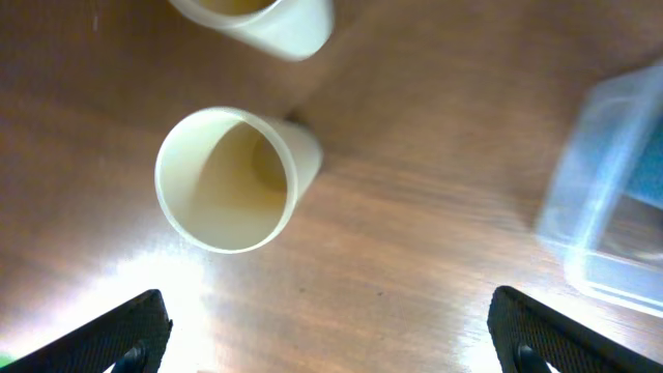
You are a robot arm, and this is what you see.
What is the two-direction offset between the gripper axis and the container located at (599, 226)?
You'd move 272 mm right and 113 mm down.
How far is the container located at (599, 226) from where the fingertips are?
Roughly 367 mm.
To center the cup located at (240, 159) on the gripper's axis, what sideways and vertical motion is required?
It's 94 mm left and 54 mm down in the gripper's frame.
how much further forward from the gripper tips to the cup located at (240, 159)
252 mm in the pointing direction.
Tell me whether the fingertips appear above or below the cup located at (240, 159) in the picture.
In the picture, the fingertips are below the cup located at (240, 159).
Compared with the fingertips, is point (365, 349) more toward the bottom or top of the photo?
Point (365, 349) is nearer the bottom of the photo than the fingertips.
